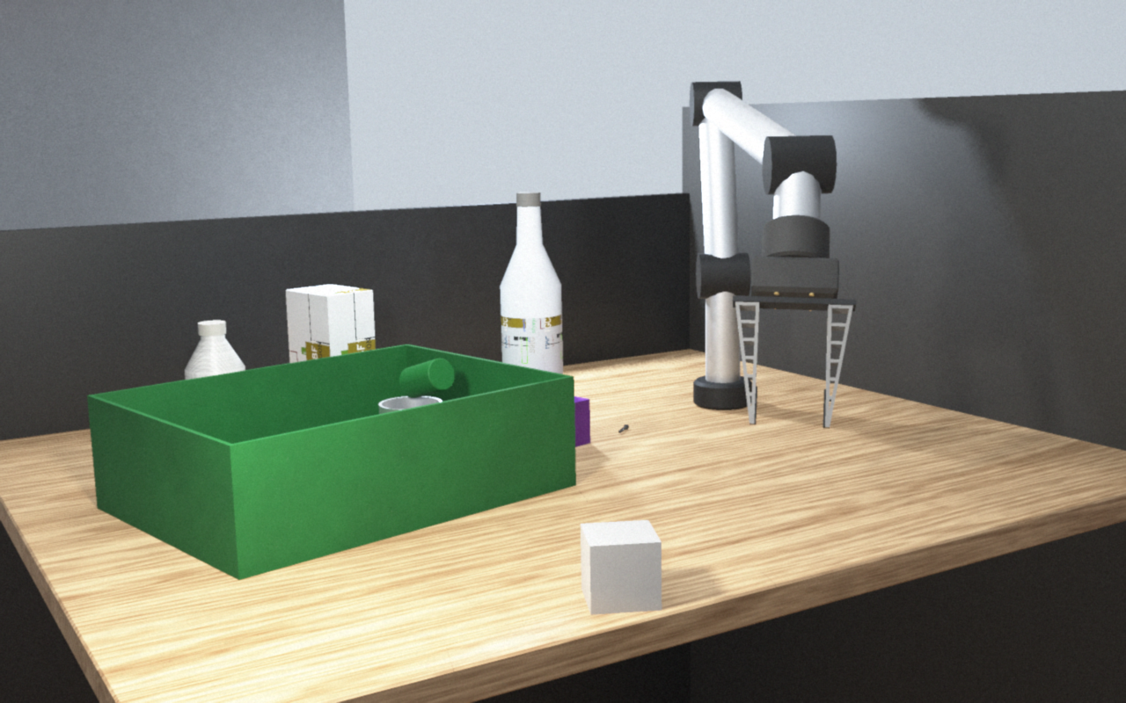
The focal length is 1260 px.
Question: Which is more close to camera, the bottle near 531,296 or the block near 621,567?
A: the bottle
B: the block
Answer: B

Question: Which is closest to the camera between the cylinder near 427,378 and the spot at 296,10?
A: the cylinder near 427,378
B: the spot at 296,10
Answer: A

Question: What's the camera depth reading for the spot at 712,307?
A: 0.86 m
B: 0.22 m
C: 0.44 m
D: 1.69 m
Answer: D

